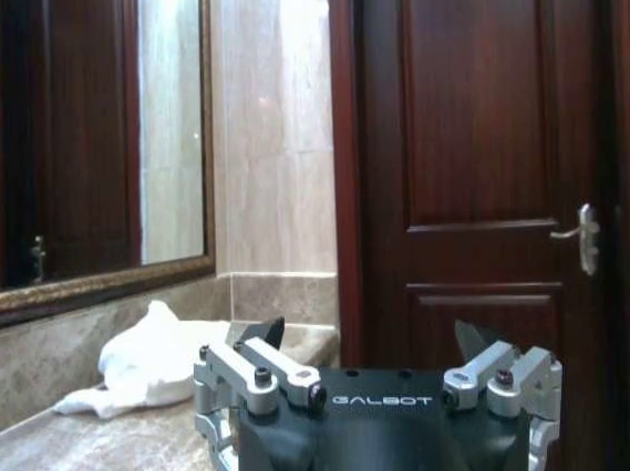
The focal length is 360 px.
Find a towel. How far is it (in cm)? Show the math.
Pixel: (148, 375)
Opposite edges: (109, 340), (184, 400)
Span in pixels = sqrt((184 - 109)^2 + (400 - 340)^2) = 96 px
Actual span: about 18.3 cm
Distance = focal length * actual span / span in pixels = 360 * 18.3 / 96 = 68.6 cm
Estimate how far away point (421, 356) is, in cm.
112.0
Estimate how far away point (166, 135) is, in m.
1.258
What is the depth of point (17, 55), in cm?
148.0
